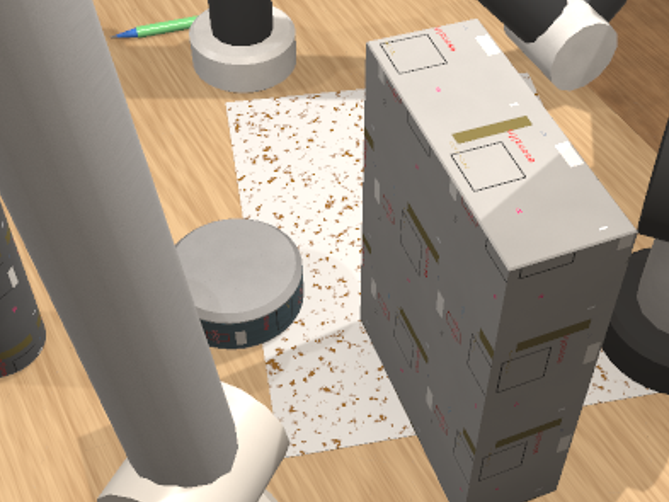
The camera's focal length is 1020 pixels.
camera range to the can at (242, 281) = 63 centimetres
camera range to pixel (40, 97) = 30 centimetres
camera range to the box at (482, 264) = 42 centimetres
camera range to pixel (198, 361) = 40 centimetres
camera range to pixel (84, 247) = 34 centimetres
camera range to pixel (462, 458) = 53 centimetres
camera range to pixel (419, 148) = 46 centimetres
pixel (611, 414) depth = 61 centimetres
